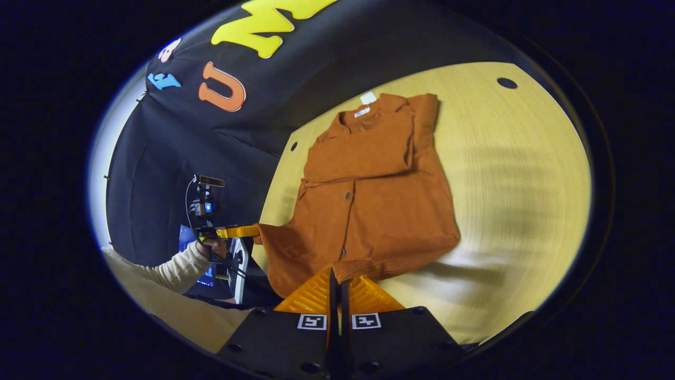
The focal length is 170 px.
Input: closer one? the garment seen at x=369, y=206 / the point at x=298, y=189
Tell me briefly.
Output: The garment seen at x=369, y=206.
Input: what depth is the point at x=407, y=249 at
Tell me briefly.
Output: About 22.1 cm from the camera.
Input: I want to know how far the point at x=315, y=152 is from the camera. Tell me briefly.
Output: 51.3 cm.
Input: At what distance from the camera does the point at x=462, y=249 appear? Tell me briefly.
Output: The camera is 16.9 cm from the point at x=462, y=249.
